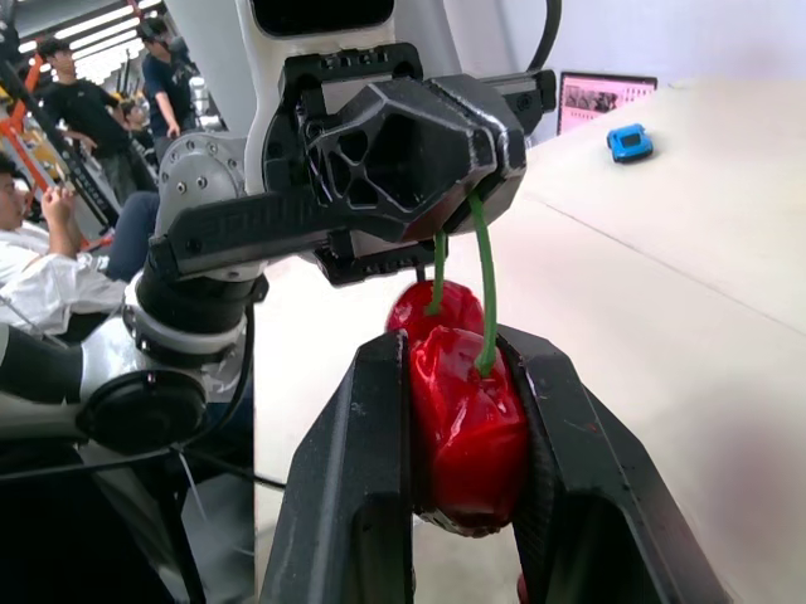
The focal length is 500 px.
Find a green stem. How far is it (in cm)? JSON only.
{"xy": [485, 361], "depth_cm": 7.3}
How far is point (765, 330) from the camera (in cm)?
32.2
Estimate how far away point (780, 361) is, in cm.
29.8
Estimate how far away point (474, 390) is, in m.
0.070
